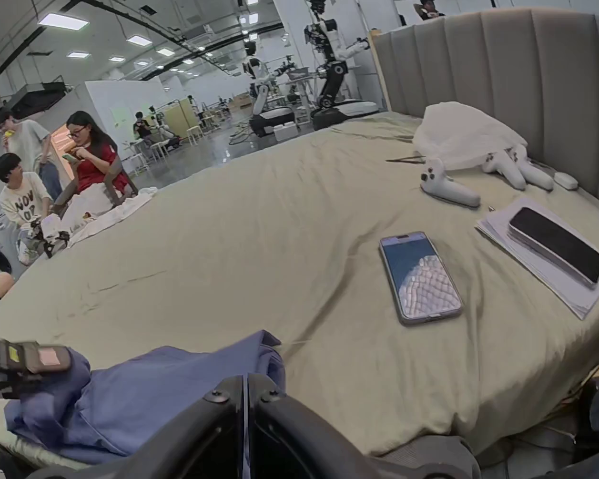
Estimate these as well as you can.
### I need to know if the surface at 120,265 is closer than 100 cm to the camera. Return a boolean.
true

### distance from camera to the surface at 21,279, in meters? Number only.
0.813

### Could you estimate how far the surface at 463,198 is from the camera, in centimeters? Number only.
42.0

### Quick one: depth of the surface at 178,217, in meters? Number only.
0.710

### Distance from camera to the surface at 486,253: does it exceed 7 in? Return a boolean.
true

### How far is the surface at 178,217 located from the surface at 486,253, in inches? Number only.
28.2

